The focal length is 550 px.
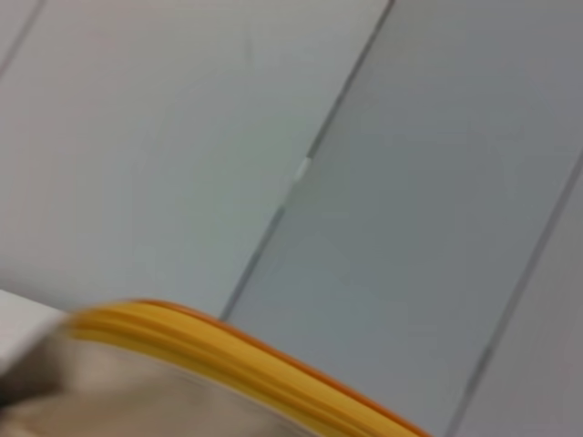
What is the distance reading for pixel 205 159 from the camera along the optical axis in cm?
77.3

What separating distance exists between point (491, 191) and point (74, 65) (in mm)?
503

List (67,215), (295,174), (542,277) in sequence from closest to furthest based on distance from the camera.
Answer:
(542,277)
(67,215)
(295,174)

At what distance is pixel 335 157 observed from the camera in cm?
79.3

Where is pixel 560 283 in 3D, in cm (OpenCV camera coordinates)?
(24.7, 6.0, 52.3)

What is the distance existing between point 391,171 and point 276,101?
8.15 inches

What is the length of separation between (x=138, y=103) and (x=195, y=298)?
292 mm

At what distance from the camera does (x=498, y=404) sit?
1.721 ft

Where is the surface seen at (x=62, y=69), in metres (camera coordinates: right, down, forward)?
(-0.278, -0.178, 0.658)

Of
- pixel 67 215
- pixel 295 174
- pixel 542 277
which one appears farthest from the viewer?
pixel 295 174

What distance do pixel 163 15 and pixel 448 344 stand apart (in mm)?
519

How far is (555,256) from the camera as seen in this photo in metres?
0.534

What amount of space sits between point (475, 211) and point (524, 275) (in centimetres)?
9.0

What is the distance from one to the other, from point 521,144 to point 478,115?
70 mm

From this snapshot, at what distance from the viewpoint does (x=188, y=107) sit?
742 millimetres

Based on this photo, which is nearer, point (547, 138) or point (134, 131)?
point (547, 138)

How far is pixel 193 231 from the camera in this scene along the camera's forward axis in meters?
0.791

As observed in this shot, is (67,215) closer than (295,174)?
Yes

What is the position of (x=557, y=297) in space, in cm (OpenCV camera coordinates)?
(24.2, 7.2, 52.1)

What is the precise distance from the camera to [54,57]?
65.0 cm

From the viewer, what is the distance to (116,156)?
712 mm

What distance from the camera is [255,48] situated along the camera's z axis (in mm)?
764
